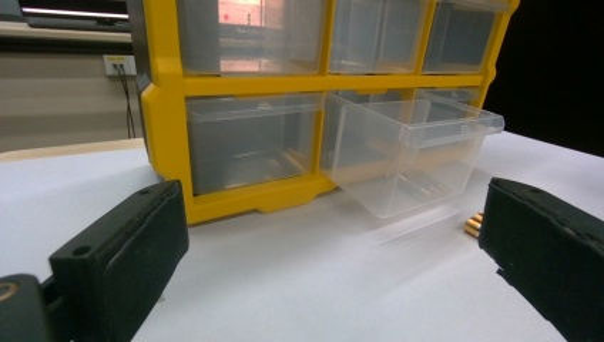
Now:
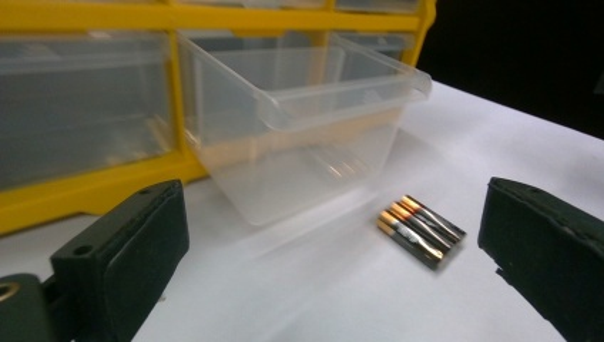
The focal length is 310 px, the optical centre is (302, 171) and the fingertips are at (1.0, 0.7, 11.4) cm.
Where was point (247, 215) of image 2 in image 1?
[376, 212]
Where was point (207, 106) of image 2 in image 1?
[344, 140]
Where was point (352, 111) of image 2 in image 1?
[453, 138]
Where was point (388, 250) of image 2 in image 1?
[476, 246]
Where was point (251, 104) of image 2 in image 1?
[391, 133]
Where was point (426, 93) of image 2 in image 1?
[500, 129]
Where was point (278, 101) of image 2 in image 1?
[414, 129]
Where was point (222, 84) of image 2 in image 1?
[360, 124]
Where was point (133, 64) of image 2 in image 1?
[298, 113]
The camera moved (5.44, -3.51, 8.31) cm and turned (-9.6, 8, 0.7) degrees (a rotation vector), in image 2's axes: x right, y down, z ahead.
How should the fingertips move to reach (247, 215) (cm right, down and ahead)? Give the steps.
Same point in image 1: (376, 212)
Lens distortion: small
With the camera's turn undone = (376, 212) rotated by (9.6, -8, -0.7) degrees = (331, 159)
Parallax in x = 331 - 247 = 84 px
Pixels from centre = 331 - 302 = 29 px
Depth = (focal length × move right - pixels from centre × move ahead) / parallax = (310 × 5.44 - 29 × 8.31) / 84 = (1686.4 - 240.99) / 84 = 1445.41 / 84 = 17.2 cm
Right of the camera = (x - centre x) × depth / focal length = (247 - 302) × 17.2 / 310 = -3.1 cm
Down from the camera = (y - centre y) × depth / focal length = (215 - 171) × 17.2 / 310 = 2.4 cm
From the fingertips = (right, down, depth) - fingertips = (-3.1, 2.4, 17.2) - (1.0, 0.7, 11.4) = (-4.1, 1.7, 5.8) cm
Would closing now pinch that exact spot? no
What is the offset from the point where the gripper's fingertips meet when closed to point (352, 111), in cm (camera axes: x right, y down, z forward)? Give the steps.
Same point in image 1: (453, 138)
Lens distortion: small
With the camera's turn undone = (453, 138) rotated by (9.6, -8, -0.7) degrees = (406, 86)
Parallax in x = 406 - 352 = 54 px
Pixels from centre = 406 - 302 = 104 px
Depth = (focal length × move right - pixels from centre × move ahead) / parallax = (310 × 5.44 - 104 × 8.31) / 54 = (1686.4 - 864.24) / 54 = 822.16 / 54 = 15.2 cm
Right of the camera = (x - centre x) × depth / focal length = (352 - 302) × 15.2 / 310 = 2.5 cm
Down from the camera = (y - centre y) × depth / focal length = (111 - 171) × 15.2 / 310 = -2.9 cm
From the fingertips = (right, down, depth) - fingertips = (2.5, -2.9, 15.2) - (1.0, 0.7, 11.4) = (1.5, -3.6, 3.8) cm
Would closing now pinch that exact spot? no
